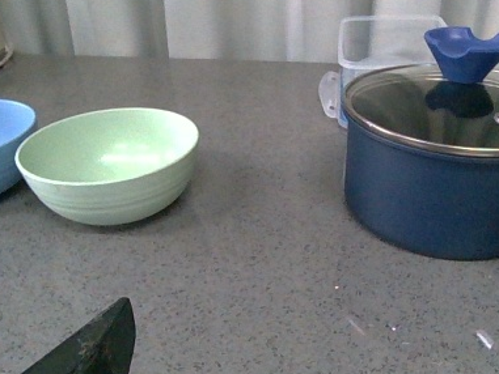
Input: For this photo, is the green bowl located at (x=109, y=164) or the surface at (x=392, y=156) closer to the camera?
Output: The surface at (x=392, y=156).
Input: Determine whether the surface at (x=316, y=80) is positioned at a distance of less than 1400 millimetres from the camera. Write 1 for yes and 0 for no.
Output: 1
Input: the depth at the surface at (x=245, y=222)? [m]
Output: Estimated at 0.405 metres.
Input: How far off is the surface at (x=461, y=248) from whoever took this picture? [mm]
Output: Depth: 342 millimetres.
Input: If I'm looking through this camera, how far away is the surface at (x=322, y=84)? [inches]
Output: 25.7 inches, roughly.
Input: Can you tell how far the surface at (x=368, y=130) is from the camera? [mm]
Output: 342 millimetres from the camera.
